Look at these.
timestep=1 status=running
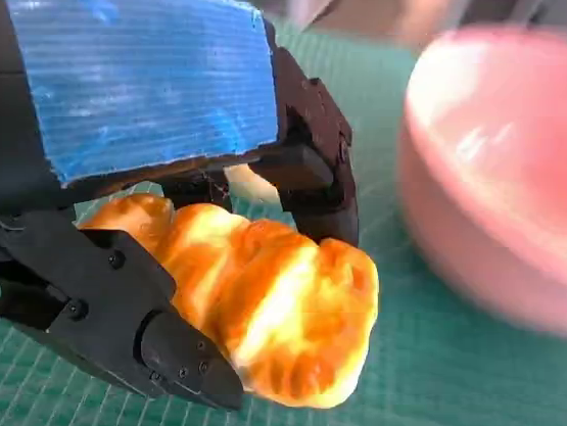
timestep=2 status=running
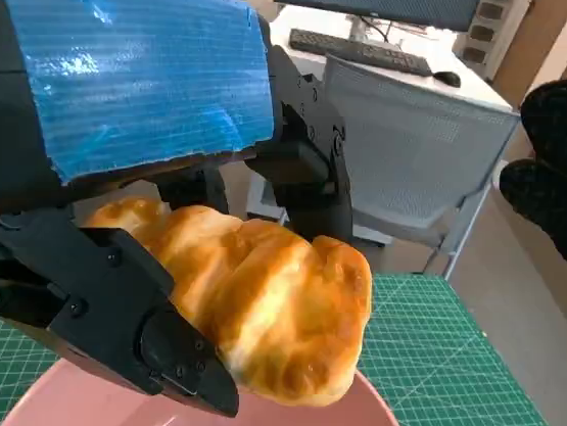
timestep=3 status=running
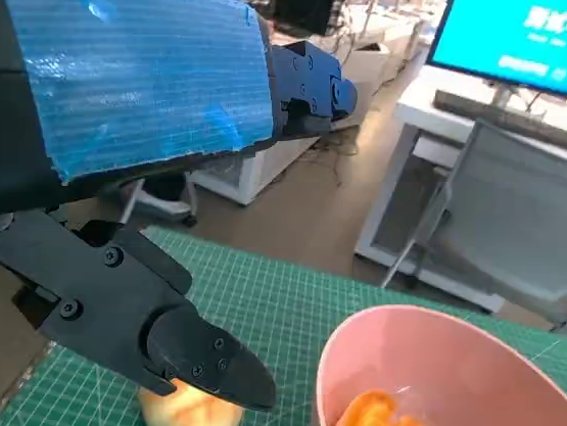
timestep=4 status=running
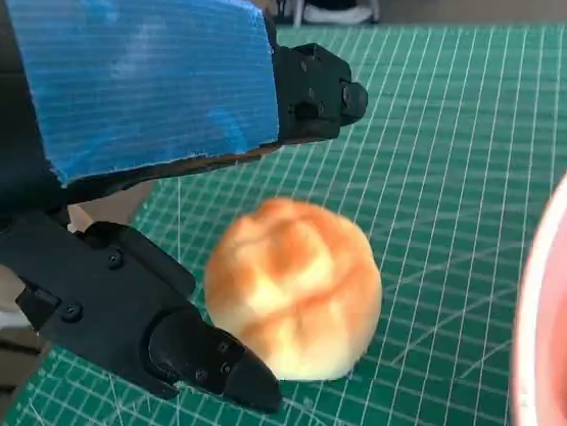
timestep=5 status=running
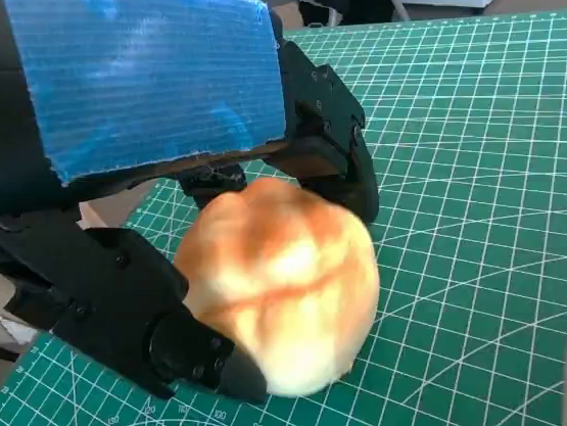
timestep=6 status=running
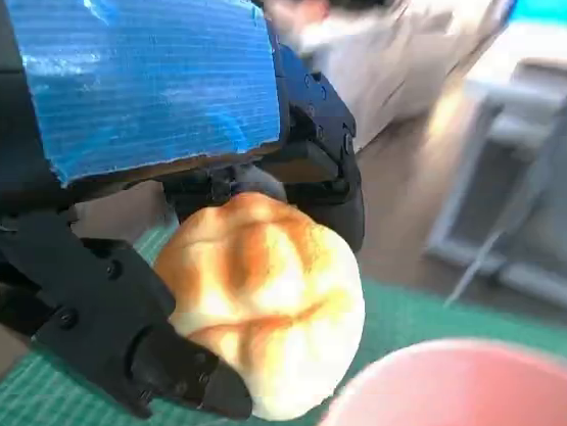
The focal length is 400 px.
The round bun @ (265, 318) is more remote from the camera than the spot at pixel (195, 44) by 34 millimeters.
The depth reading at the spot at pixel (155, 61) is 65 millimeters.
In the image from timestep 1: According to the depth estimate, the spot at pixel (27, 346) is 193 millimeters from the camera.
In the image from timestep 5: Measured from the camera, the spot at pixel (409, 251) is 163 millimeters away.
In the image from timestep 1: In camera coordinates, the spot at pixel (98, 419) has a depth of 177 millimeters.
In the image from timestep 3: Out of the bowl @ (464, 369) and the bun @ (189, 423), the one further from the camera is the bowl.
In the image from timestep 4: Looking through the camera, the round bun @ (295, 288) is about 145 millimeters away.
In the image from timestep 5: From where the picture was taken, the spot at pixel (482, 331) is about 135 millimeters away.
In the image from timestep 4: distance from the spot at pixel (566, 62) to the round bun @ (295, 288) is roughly 209 millimeters
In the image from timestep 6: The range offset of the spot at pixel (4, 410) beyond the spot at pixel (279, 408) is 135 millimeters.
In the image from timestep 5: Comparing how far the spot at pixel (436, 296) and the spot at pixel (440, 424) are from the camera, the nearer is the spot at pixel (440, 424).
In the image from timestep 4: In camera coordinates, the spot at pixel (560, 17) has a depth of 1026 millimeters.
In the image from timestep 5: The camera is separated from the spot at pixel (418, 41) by 253 millimeters.
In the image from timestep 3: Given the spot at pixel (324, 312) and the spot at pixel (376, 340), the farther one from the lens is the spot at pixel (324, 312).
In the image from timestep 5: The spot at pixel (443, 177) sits 181 millimeters from the camera.
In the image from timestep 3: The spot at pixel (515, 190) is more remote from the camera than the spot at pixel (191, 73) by 789 millimeters.
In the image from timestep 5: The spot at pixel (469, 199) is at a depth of 169 millimeters.
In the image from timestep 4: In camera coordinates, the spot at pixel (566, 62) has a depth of 228 millimeters.
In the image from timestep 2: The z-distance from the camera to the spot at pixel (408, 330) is 388 millimeters.
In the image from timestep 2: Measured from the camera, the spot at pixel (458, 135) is 798 millimeters away.
